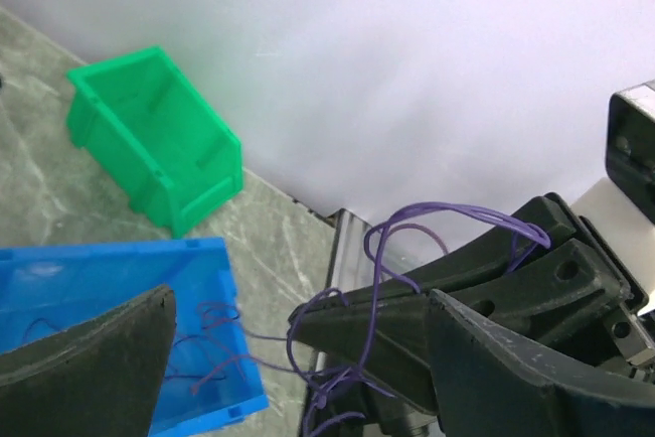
Which image direction, left or right, takes a centred tool toward the blue bin at (x=11, y=294)? -> left
Is a small rightward camera yaw a good way to centre the green bin at (x=144, y=123)? -> no
